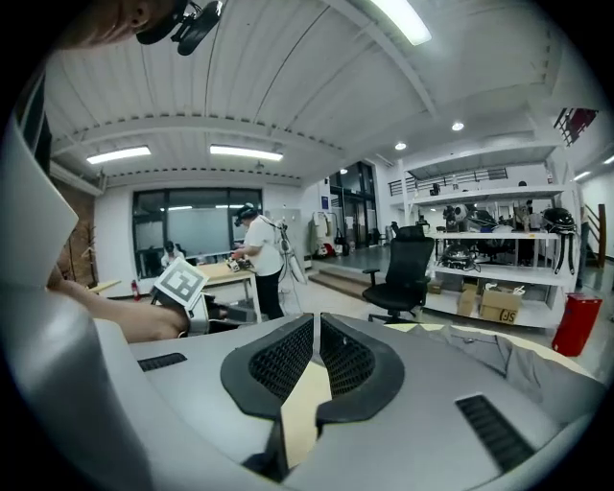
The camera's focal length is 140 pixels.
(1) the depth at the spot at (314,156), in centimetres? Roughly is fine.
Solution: 286 centimetres.
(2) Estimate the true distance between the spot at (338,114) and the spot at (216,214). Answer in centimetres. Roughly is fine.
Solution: 344 centimetres.
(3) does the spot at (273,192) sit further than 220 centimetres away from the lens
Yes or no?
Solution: Yes.
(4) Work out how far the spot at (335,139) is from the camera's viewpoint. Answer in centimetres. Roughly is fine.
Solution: 227 centimetres.
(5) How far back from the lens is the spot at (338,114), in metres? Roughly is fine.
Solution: 1.63 metres.
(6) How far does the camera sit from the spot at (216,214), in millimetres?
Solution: 3243 millimetres.
